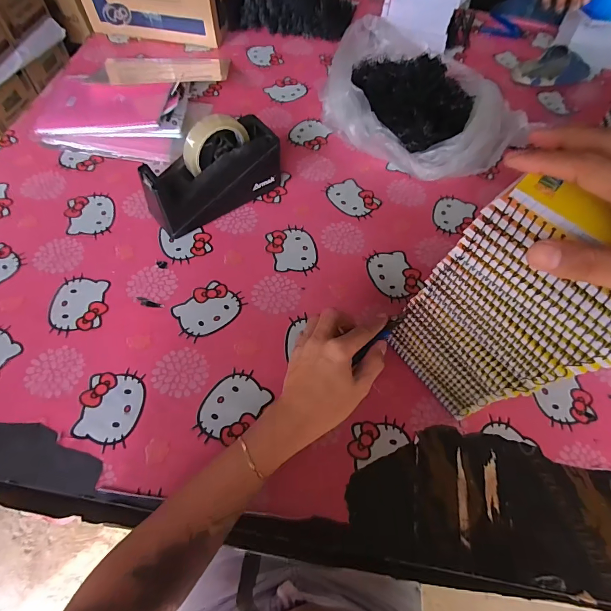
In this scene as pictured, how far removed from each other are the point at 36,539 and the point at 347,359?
1.331 meters

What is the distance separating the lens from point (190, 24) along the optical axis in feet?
2.538

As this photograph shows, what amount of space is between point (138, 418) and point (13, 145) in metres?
0.569

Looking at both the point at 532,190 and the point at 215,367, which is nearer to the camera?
the point at 532,190

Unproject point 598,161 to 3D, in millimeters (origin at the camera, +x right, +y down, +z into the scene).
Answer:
(165, -81, 201)

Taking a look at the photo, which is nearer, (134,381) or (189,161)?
(134,381)

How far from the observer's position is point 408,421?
0.430 metres

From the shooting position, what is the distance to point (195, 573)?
1.010ft

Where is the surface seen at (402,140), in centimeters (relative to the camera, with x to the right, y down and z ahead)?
(17.1, -29.1, 62.8)

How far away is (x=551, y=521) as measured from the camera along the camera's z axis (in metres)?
0.385

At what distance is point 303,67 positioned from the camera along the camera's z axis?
2.548 feet

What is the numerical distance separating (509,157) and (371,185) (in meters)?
0.399

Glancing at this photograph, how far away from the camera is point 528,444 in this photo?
42.5 cm

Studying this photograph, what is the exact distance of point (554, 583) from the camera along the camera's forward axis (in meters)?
0.360

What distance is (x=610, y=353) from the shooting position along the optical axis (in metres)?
0.231

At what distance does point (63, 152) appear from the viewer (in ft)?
2.056

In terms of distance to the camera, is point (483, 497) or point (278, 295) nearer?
point (483, 497)

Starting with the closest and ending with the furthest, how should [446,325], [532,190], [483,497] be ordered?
1. [532,190]
2. [446,325]
3. [483,497]

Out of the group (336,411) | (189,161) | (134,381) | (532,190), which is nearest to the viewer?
(532,190)

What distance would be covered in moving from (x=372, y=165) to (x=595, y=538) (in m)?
0.598

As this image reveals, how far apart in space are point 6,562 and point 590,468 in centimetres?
149.5

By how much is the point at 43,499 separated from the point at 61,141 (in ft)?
1.932

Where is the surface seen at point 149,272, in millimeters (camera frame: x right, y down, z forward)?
(-224, -47, 510)
